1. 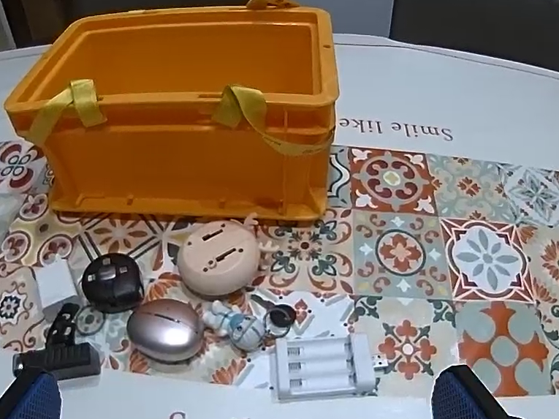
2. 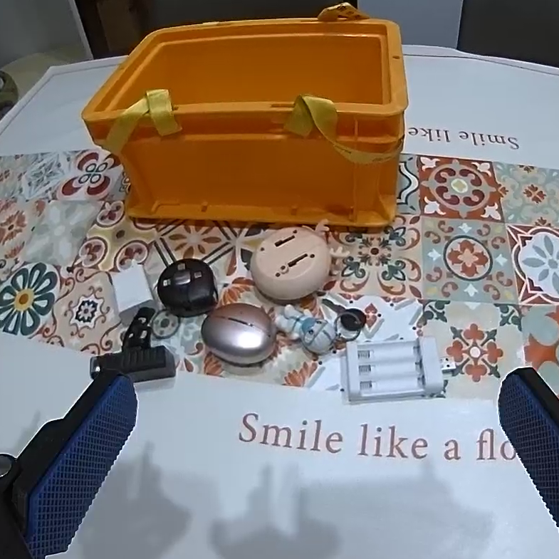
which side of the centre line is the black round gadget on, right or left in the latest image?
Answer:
left
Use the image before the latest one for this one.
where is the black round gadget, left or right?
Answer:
left
